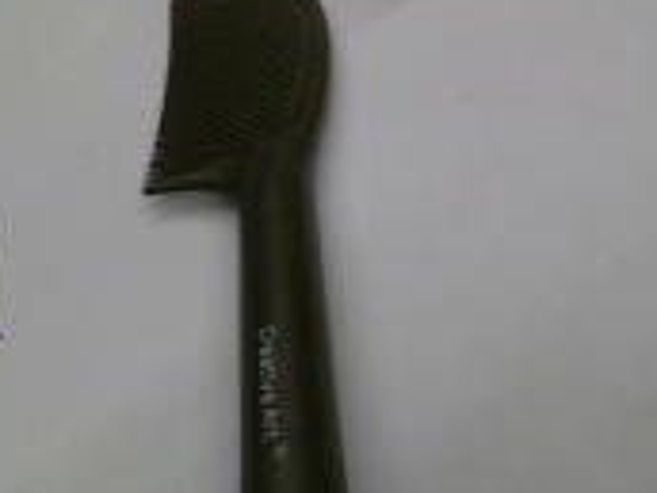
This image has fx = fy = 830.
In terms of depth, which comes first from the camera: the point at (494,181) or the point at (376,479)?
point at (376,479)
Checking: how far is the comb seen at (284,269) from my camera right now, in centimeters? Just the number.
17.8
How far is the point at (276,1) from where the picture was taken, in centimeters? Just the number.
26.0
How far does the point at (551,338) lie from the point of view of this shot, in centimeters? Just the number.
17.3
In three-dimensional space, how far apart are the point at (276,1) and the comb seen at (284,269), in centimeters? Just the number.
11.6
